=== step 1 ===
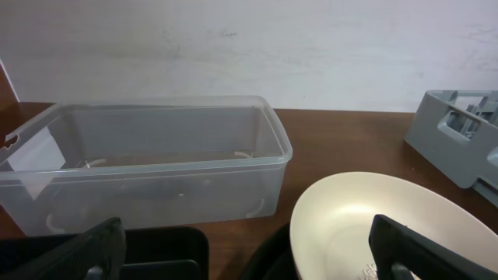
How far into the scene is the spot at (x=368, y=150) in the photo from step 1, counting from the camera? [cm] 47.1cm.
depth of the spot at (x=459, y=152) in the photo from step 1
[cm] 38.7cm.
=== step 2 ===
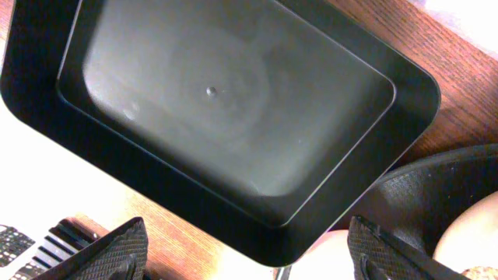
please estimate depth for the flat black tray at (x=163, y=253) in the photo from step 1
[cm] 25.8cm.
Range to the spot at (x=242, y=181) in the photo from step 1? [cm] 27.5cm.
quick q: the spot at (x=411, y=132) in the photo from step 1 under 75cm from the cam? Yes.
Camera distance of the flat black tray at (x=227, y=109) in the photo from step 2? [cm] 21.8cm.
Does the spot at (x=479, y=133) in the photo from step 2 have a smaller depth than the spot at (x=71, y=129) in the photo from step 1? Yes.
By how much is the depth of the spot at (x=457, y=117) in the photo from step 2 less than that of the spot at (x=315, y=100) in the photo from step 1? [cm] 41.0cm.
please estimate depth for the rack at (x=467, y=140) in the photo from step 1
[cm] 37.8cm.
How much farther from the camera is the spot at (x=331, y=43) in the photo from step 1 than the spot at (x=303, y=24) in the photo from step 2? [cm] 34.7cm.
